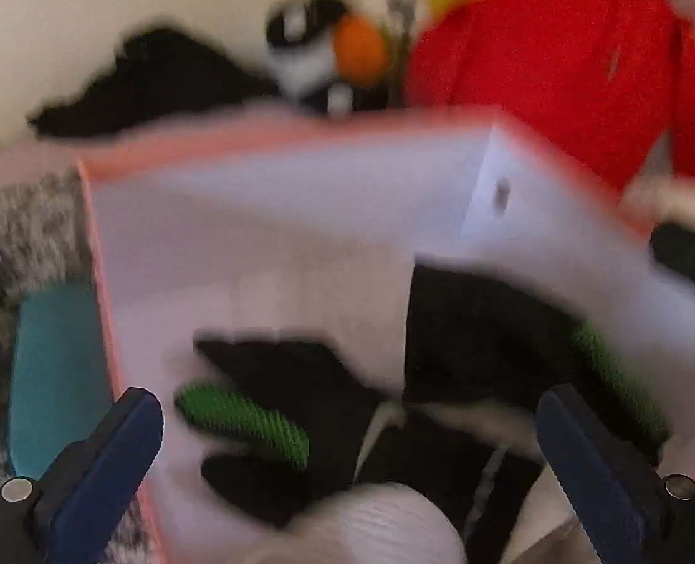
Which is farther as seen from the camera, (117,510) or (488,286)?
(488,286)

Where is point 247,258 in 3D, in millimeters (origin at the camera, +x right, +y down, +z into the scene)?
(-76, -17, 316)

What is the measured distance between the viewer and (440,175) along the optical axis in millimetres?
354

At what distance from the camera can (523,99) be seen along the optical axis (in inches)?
17.48

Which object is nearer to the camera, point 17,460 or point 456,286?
point 17,460

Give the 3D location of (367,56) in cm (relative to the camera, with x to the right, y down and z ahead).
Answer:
(2.8, -32.1, 54.4)

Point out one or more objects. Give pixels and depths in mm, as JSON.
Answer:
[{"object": "green strip", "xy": [252, 418], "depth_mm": 236}, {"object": "teal oblong case", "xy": [53, 376], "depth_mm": 209}, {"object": "speckled black-and-white cover", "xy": [9, 219], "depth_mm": 336}]

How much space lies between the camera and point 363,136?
0.290m

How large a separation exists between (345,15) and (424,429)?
0.581 metres

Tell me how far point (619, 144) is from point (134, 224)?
57.2cm

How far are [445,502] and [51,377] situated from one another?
23.8 centimetres

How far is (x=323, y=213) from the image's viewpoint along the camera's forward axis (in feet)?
1.057

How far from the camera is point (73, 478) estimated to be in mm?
65

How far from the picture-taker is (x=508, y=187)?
35.0 cm

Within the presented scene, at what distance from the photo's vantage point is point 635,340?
0.863 feet

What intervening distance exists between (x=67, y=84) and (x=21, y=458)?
0.583 metres

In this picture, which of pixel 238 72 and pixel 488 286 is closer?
pixel 488 286

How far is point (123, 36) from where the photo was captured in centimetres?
50.4
